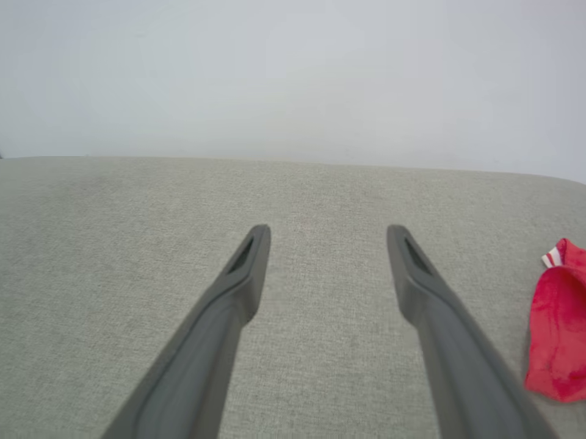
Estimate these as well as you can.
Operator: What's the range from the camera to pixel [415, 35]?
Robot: Around 46.5 cm.
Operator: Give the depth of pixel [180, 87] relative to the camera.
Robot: Around 61.5 cm.
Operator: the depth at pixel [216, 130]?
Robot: Around 65.0 cm.
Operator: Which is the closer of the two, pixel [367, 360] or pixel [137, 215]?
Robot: Pixel [367, 360].
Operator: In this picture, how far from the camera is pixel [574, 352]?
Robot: Around 16.9 cm.
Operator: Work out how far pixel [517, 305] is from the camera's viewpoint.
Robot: Around 22.1 cm.
